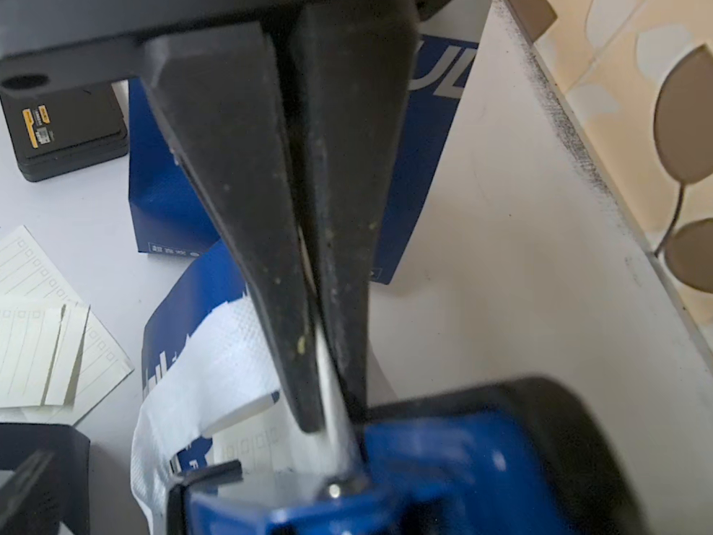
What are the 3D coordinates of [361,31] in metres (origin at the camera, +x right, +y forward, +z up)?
(0.001, 0.075, 0.035)

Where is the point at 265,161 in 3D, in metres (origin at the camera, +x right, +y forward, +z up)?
(-0.015, 0.079, 0.017)

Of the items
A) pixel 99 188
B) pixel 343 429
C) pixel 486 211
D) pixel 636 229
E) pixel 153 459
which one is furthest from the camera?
pixel 636 229

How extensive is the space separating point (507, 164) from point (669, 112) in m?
0.145

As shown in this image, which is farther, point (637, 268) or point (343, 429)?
point (637, 268)

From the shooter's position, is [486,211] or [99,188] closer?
[99,188]

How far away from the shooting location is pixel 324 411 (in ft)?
0.331

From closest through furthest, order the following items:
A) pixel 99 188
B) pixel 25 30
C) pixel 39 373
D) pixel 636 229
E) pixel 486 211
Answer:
pixel 25 30 → pixel 39 373 → pixel 99 188 → pixel 486 211 → pixel 636 229

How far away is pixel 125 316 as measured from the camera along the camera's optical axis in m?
0.333

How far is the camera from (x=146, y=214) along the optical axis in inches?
11.84

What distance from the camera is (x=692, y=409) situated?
1.562ft

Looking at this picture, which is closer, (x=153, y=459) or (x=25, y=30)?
(x=25, y=30)

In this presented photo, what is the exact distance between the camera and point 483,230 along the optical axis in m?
0.479

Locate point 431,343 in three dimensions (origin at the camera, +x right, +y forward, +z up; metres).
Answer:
(0.054, 0.415, -0.053)

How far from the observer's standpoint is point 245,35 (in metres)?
0.071

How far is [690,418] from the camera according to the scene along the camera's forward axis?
47.3cm

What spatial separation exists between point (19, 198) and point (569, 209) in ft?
1.636

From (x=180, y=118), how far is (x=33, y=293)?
320mm

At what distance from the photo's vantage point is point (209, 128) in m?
0.074

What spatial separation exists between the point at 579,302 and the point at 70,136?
0.451m

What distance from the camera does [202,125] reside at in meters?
0.073

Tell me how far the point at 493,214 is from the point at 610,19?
0.252 meters

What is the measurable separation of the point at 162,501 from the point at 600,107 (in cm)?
60.2
